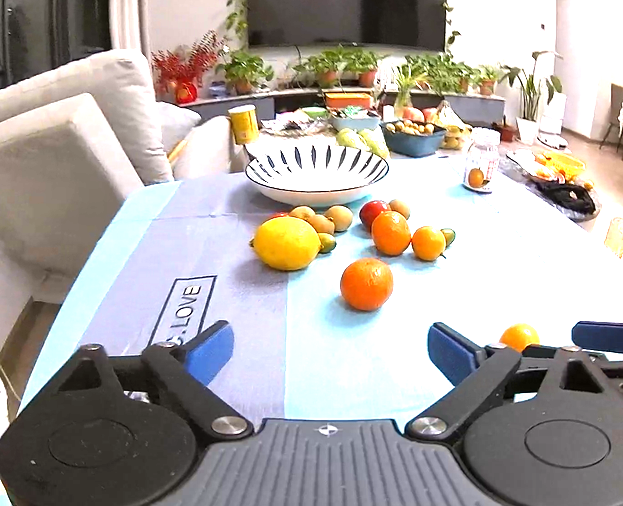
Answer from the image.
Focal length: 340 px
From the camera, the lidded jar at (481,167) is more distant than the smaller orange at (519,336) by 230 mm.
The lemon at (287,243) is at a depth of 278 mm.
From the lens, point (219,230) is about 359 mm away.
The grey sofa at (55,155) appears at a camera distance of 429 mm.
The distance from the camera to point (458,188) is 444 mm.
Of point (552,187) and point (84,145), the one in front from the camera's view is point (84,145).
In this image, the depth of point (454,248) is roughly 316 mm.
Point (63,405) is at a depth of 55 mm.
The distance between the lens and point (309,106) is 2372 mm.
